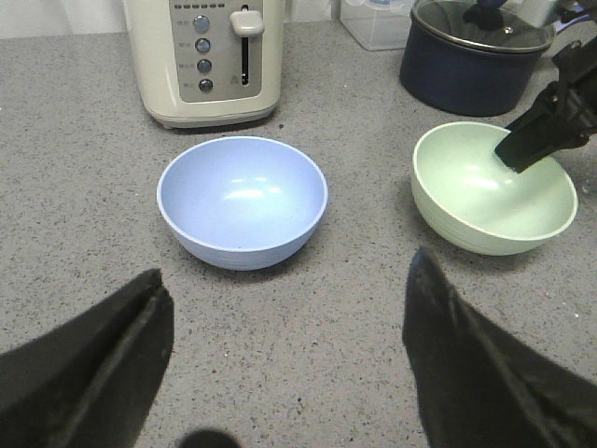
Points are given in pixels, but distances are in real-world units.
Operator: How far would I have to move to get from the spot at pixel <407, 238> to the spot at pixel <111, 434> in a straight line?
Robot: 13.6 in
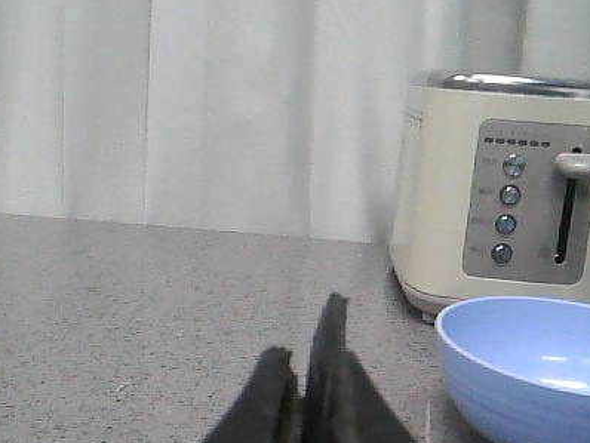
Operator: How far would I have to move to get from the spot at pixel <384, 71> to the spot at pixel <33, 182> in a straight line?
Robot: 15.2 in
